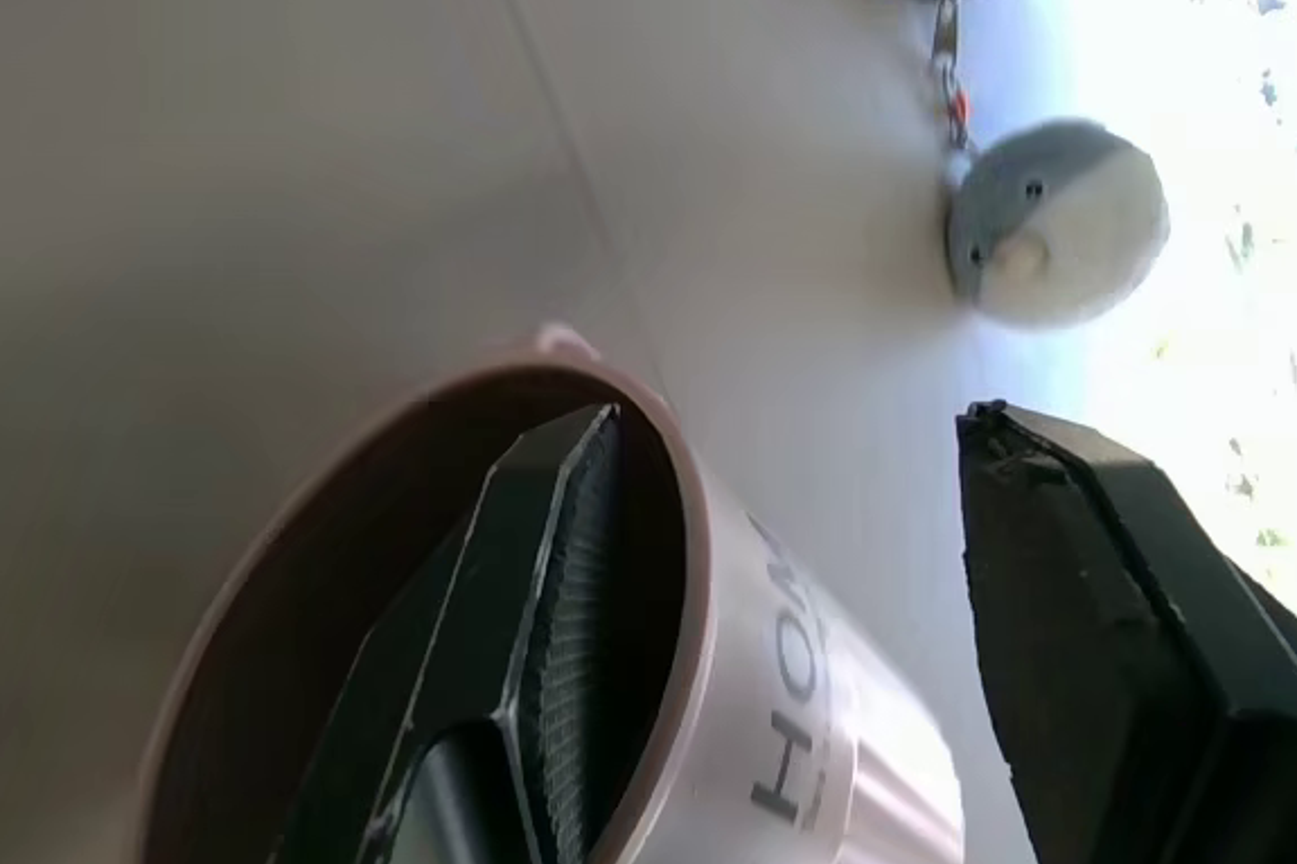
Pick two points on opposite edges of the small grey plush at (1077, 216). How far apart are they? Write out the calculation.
True size ≈ 7.6 cm
Edges: (951, 259), (1161, 189)
Apparent size = sqrt((1161 - 951)^2 + (259 - 189)^2) = 221 px
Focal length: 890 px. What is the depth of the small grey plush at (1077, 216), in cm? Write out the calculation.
Distance = focal length * true size / apparent size = 890 * 7.6 / 221 = 30.6 cm
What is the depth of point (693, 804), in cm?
8.1
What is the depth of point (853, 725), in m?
0.114
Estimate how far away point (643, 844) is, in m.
0.074
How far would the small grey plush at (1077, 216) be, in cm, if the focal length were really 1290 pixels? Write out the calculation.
Distance = focal length * true size / apparent size = 1290 * 7.6 / 221 = 44.4 cm
